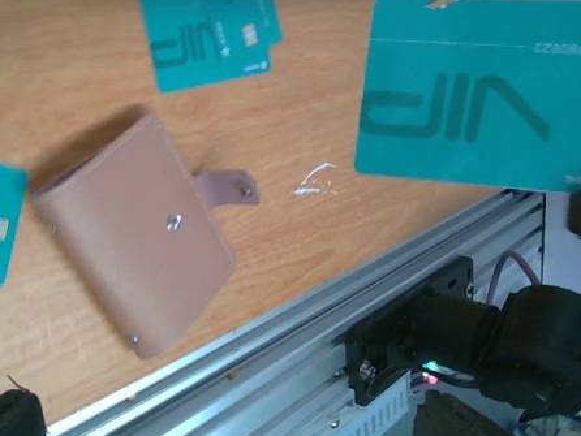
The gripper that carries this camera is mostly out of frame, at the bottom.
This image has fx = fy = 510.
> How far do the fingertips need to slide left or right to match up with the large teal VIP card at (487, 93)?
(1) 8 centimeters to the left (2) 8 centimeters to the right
(2) 8 centimeters to the right
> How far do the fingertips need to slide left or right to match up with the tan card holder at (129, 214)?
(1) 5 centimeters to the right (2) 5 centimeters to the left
(2) 5 centimeters to the left
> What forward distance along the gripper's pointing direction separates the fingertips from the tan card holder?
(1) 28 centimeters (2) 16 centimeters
(2) 16 centimeters
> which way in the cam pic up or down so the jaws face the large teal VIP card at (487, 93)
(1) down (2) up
(2) up
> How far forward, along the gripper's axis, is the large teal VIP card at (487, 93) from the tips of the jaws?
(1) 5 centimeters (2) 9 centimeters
(2) 9 centimeters
